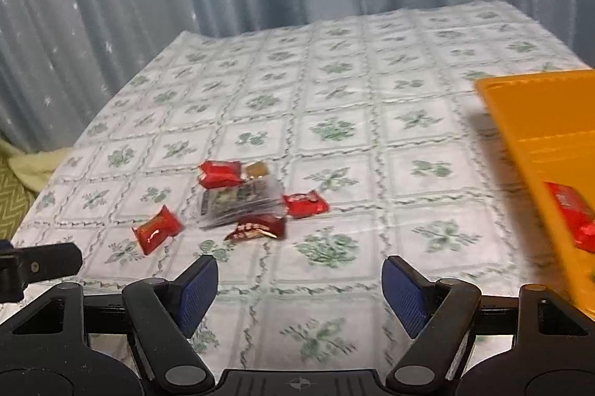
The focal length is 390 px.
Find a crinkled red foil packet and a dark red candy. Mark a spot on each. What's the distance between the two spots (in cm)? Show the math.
Crinkled red foil packet: pixel (162, 226), depth ≈ 36.7 cm
Dark red candy: pixel (252, 226), depth ≈ 33.8 cm
Difference across the image ≈ 9.3 cm
Depth difference = 36.7 − 33.8 = 2.9 cm
Straight-line distance = √(difference across the image² + depth difference²) = √(9.3² + 2.9²) = 9.7 cm
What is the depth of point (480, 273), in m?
0.263
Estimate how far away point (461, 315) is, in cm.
7.7
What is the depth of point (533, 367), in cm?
5.3
